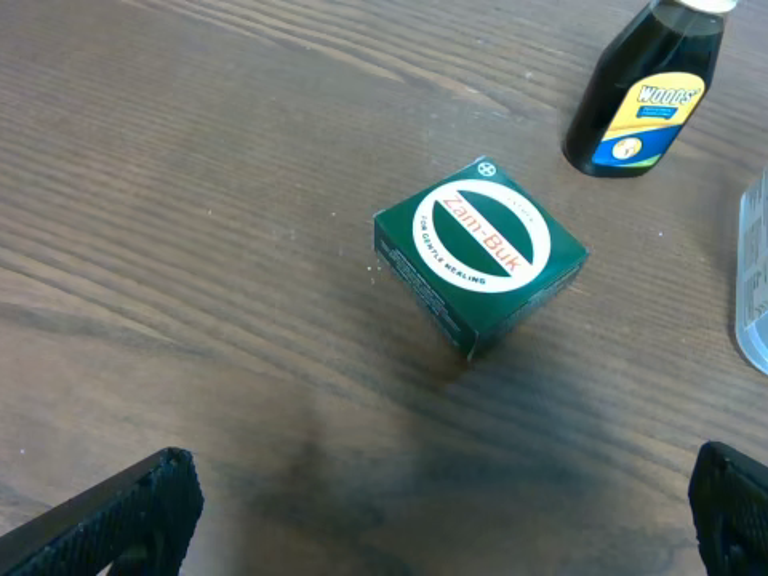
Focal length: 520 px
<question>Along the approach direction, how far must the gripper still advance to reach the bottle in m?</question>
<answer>0.168 m</answer>
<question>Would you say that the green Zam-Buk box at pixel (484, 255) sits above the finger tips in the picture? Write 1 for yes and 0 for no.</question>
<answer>1</answer>
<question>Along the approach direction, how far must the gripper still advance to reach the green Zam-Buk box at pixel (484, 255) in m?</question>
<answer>0.119 m</answer>
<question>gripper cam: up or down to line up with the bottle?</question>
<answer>up</answer>
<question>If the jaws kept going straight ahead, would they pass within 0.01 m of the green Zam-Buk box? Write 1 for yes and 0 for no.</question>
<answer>0</answer>
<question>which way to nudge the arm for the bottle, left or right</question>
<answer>right</answer>
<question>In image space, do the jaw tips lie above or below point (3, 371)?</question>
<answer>below</answer>
